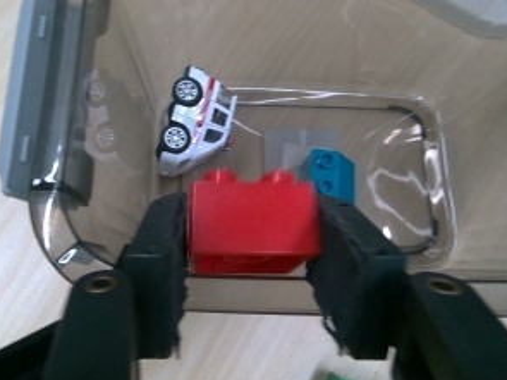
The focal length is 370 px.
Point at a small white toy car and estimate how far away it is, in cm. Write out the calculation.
Location: (200, 114)
Opposite edges: (186, 170), (212, 77)
Span in the image = √((212 − 186)² + (170 − 77)²) = 97 px
Real span ≈ 5.6 cm
Depth = focal length × real span ÷ span in the image = 370 × 5.6 ÷ 97 = 21.4 cm
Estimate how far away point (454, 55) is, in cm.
27.7
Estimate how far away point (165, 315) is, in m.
0.077
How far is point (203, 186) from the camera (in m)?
0.098
